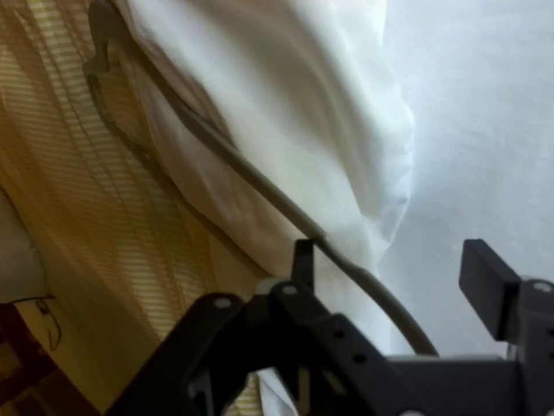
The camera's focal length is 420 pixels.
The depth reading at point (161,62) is 17.9 centimeters.
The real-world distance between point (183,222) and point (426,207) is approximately 21.6 centimeters.
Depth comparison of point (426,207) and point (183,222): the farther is point (183,222).
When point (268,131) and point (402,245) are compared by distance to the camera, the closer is point (268,131).
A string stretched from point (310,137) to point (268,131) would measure 2.0 centimeters.
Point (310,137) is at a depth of 19.4 centimeters.
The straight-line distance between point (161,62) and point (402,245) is 16.7 centimeters.
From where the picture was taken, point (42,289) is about 124.7 centimeters away.
